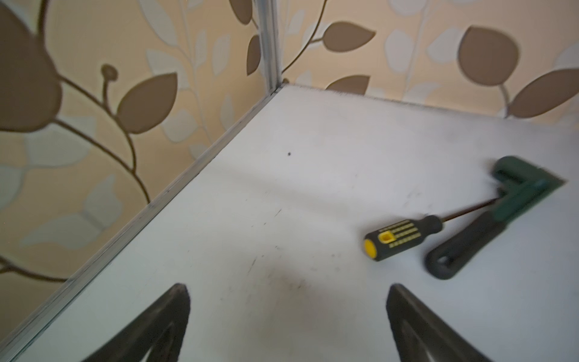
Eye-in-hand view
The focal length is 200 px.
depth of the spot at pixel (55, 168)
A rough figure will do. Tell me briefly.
22 centimetres.
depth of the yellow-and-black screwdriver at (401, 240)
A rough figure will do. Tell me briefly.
20 centimetres.
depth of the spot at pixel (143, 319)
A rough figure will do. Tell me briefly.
7 centimetres.
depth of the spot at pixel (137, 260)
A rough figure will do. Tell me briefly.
22 centimetres.
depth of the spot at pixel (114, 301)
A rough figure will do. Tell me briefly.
20 centimetres.
